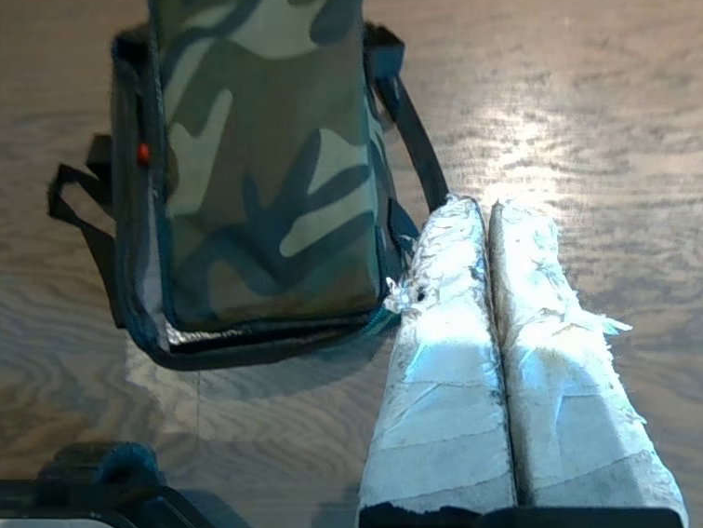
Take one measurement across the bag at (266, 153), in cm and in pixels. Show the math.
True size ~ 38.3 cm
Edge pixels: (57, 219), (413, 108)
Size in the image = sqrt((413 - 57)**2 + (219 - 108)**2) = 373 px
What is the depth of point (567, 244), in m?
0.592
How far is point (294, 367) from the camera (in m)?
0.590
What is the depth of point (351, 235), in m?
0.430
